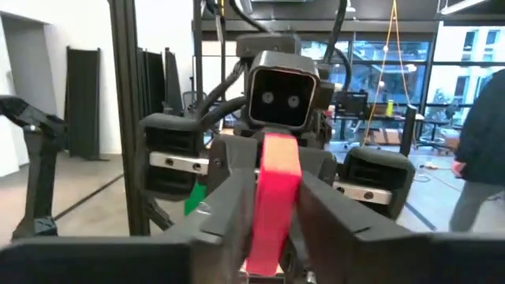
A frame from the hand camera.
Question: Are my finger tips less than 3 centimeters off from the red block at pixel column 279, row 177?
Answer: yes

